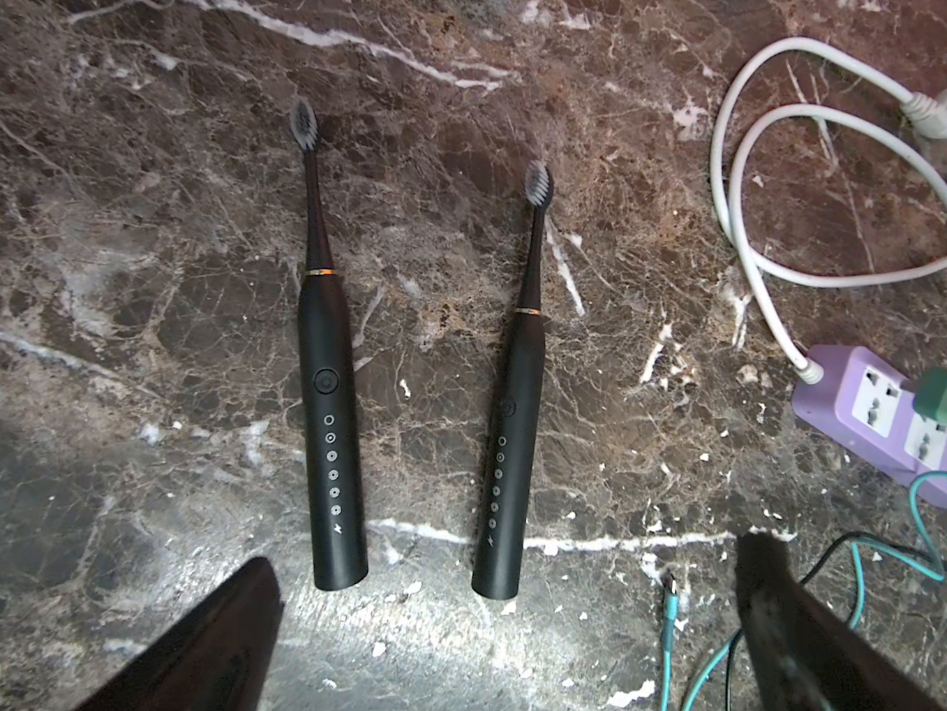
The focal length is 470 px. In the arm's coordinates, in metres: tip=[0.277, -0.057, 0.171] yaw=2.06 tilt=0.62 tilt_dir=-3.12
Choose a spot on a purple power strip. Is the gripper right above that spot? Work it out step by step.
Purple power strip: pixel (849, 404)
Going straight down, the gripper lands at: (413, 444)
Offset right in the picture ≈ 0.262 m
Offset up in the picture ≈ 0.013 m
Picture right, in the arm's axes = (cos(yaw), sin(yaw)) = (cos(2.06), sin(2.06)) = (-0.470, 0.883)
Picture up, in the arm's axes = (-sin(yaw), cos(yaw)) = (-0.883, -0.470)
Move = offset right × picture right + offset up × picture up = 0.262 × (-0.470, 0.883) + 0.013 × (-0.883, -0.470) = (-0.135, 0.225) m
New position = tip + move = (0.277, -0.057) + (-0.135, 0.225) = (0.142, 0.168) m
Distance to move = √((-0.135)² + 0.225²) = 0.262 m
Lined up (within 0.02 m)? 0.262 ≥ 0.02, so no
